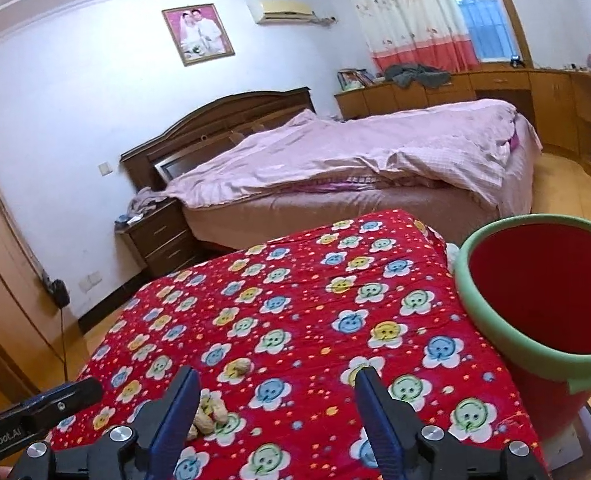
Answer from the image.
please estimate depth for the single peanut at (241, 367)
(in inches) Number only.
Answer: 11.5
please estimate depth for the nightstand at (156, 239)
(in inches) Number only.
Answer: 74.1
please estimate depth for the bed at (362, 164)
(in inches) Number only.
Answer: 40.6
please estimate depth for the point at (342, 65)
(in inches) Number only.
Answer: 139.1
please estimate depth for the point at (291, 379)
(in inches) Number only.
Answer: 10.4
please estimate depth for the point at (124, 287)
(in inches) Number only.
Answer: 80.3
